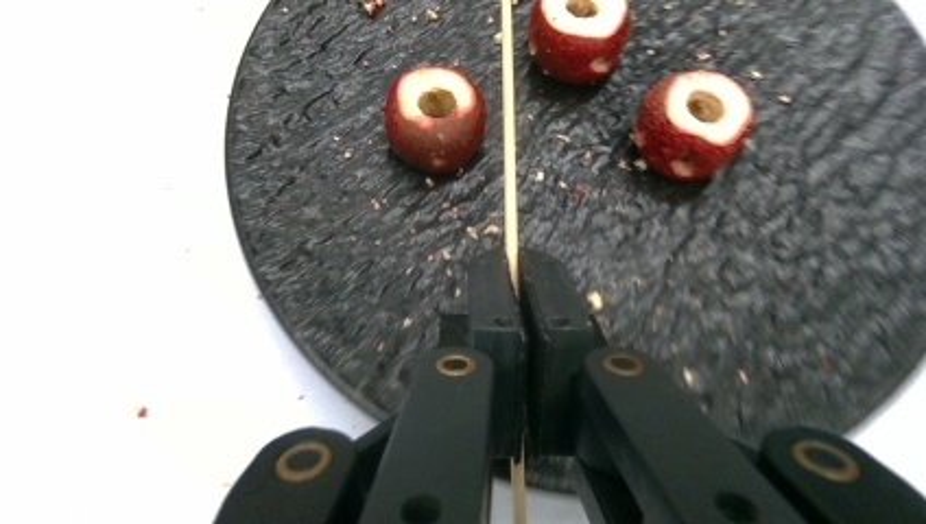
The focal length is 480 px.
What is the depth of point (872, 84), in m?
0.144
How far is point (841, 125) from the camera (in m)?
0.143
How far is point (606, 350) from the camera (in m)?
0.073
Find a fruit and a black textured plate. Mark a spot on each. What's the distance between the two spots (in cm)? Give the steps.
Fruit: at (435, 103), depth: about 13.5 cm
Black textured plate: at (754, 269), depth: about 13.1 cm
Gap in the image plane: about 10.1 cm
Depth gap = 13.5 - 13.1 = 0.4 cm
Distance = sqrt(gap in the image plane^2 + depth gap^2) = sqrt(10.1^2 + 0.4^2) = 10.1 cm
